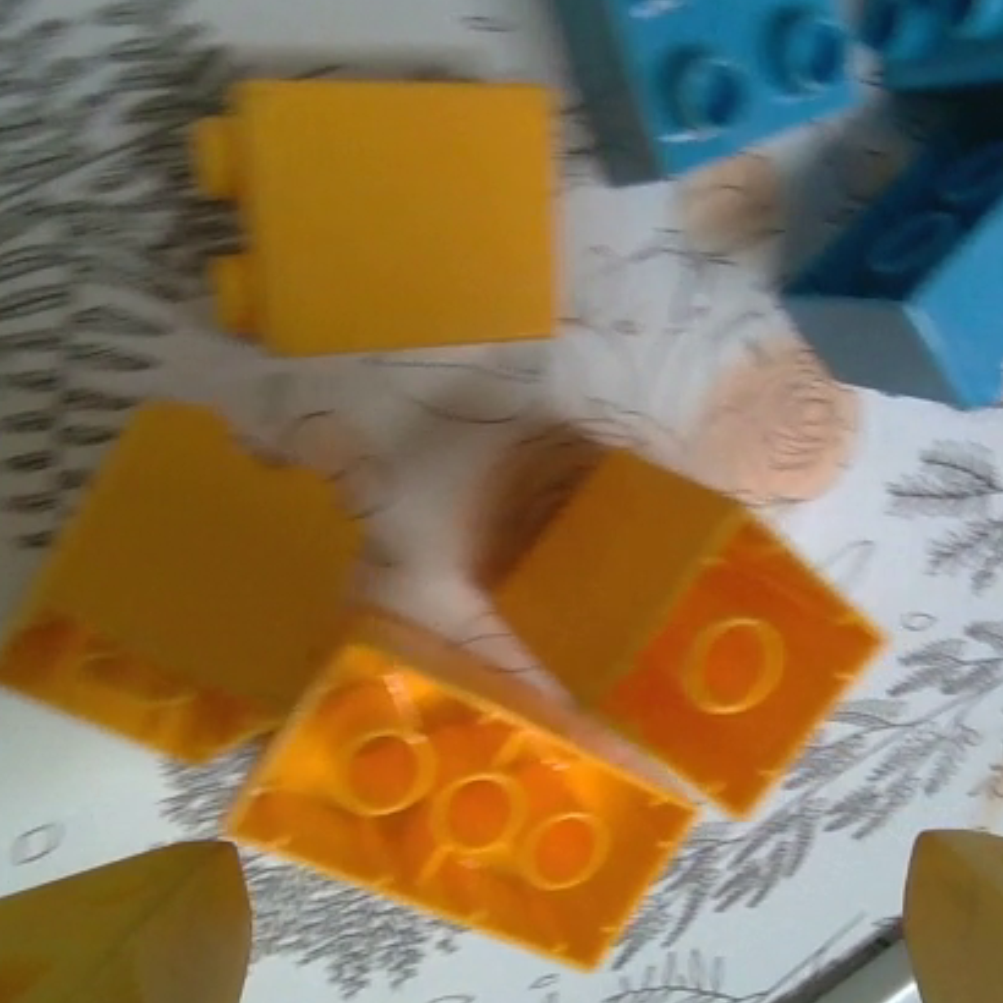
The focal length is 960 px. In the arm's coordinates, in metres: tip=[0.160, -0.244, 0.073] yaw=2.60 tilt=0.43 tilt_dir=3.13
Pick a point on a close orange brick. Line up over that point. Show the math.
Close orange brick: pixel (656, 600)
Spot straight below the gripper: (458, 706)
Gap right in the picture: about 0.018 m
Gap up in the picture: about 0.020 m
Picture right, in the arm's axes = (cos(yaw), sin(yaw)) = (cos(2.60), sin(2.60)) = (-0.857, 0.516)
Picture up, in the arm's axes = (-sin(yaw), cos(yaw)) = (-0.516, -0.857)
Move = gap right * picture right + gap up * picture up = 0.018 * (-0.857, 0.516) + 0.020 * (-0.516, -0.857) = (-0.026, -0.008) m
Goal = tip + move = (0.160, -0.244) + (-0.026, -0.008) = (0.134, -0.252) m
Length of the move = sqrt((-0.026)^2 + (-0.008)^2) = 0.027 m
Lined up to begin with (within 0.02 m)? 0.027 >= 0.02, so no
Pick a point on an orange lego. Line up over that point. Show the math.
Orange lego: pixel (184, 607)
Spot straight below the gripper: (458, 706)
Gap right in the picture: about -0.034 m
Gap up in the picture: about 0.022 m
Picture right, in the arm's axes = (cos(yaw), sin(yaw)) = (cos(2.60), sin(2.60)) = (-0.857, 0.516)
Picture up, in the arm's axes = (-sin(yaw), cos(yaw)) = (-0.516, -0.857)
Move = gap right * picture right + gap up * picture up = -0.034 * (-0.857, 0.516) + 0.022 * (-0.516, -0.857) = (0.018, -0.036) m
Goal = tip + move = (0.160, -0.244) + (0.018, -0.036) = (0.178, -0.280) m
Length of the move = sqrt(0.018^2 + (-0.036)^2) = 0.040 m
Lined up to begin with (within 0.02 m)? 0.040 >= 0.02, so no
